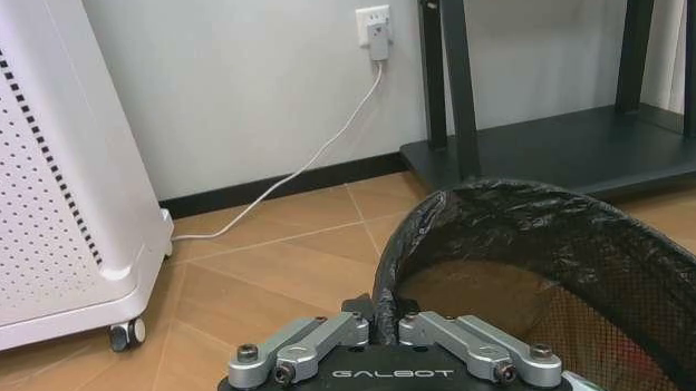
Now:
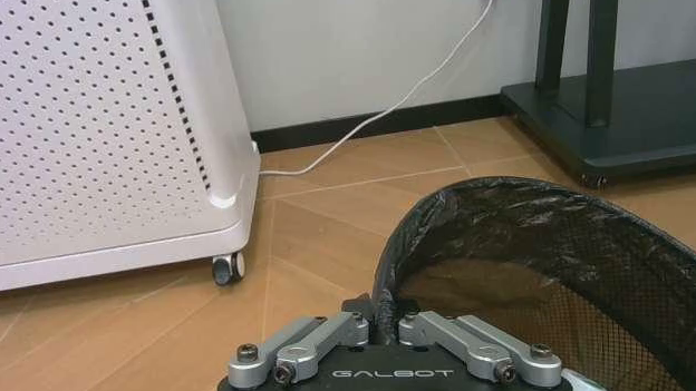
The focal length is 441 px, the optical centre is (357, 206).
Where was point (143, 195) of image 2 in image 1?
[36, 273]
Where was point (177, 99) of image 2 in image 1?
[63, 186]
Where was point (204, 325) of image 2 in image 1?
out of view
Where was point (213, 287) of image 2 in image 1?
[112, 354]
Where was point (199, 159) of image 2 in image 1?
[88, 237]
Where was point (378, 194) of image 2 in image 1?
[282, 252]
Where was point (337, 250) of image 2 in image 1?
[235, 309]
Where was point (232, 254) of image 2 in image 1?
[129, 321]
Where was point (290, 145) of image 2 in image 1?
[209, 208]
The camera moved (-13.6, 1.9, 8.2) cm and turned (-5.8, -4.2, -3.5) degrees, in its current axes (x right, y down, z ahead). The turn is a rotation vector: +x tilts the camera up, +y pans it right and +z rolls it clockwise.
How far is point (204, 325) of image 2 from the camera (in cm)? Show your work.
In image 1: out of view, so can't triangulate
Estimated depth ~ 62.3 cm
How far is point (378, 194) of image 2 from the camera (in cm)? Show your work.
In image 1: (282, 252)
Lens distortion: small
Corrected for the turn = (282, 252) rotated by (5.8, 4.2, 3.5) degrees = (314, 203)
Parallax in x = 314 - 378 = -64 px
Pixels from centre = 314 - 357 = -43 px
Depth = (focal length * move right - pixels from centre * move ahead) / parallax = (441 * (-13.6) - (-43) * 8.2) / (-64) = (-5997.6 - (-352.6)) / (-64) = -5645 / (-64) = 88.2 cm
